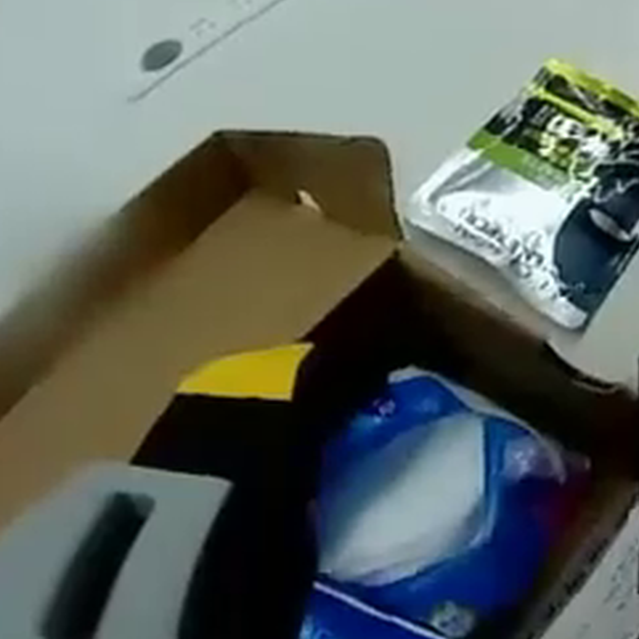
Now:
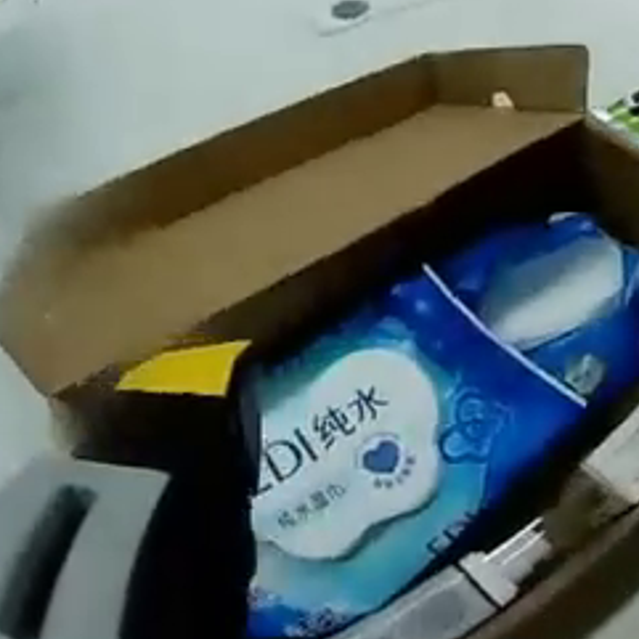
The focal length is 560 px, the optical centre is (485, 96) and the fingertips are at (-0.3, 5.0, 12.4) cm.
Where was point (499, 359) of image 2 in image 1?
[347, 611]
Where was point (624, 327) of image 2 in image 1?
[495, 547]
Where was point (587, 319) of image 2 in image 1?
[445, 544]
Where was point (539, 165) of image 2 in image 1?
[360, 317]
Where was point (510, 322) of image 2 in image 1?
[354, 545]
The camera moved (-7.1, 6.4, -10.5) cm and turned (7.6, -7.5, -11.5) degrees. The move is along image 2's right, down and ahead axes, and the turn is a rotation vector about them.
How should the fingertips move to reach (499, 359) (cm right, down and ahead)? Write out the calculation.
In image 1: (347, 611)
Lens distortion: too large to triangulate
Depth by eye ≈ 21.5 cm
Right of the camera ≈ 0.6 cm
Down from the camera ≈ 10.9 cm
Offset = (right, down, depth) − fingertips = (0.6, 10.9, 21.5) − (-0.3, 5.0, 12.4) = (0.9, 5.9, 9.1) cm
Is that point where the fingertips would close? no
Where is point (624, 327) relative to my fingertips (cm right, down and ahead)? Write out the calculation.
In image 1: (495, 547)
Lens distortion: too large to triangulate
Depth by eye ≈ 22.5 cm
Right of the camera ≈ 6.1 cm
Down from the camera ≈ 10.1 cm
Offset = (right, down, depth) − fingertips = (6.1, 10.1, 22.5) − (-0.3, 5.0, 12.4) = (6.4, 5.1, 10.1) cm
Is that point where the fingertips would close? no
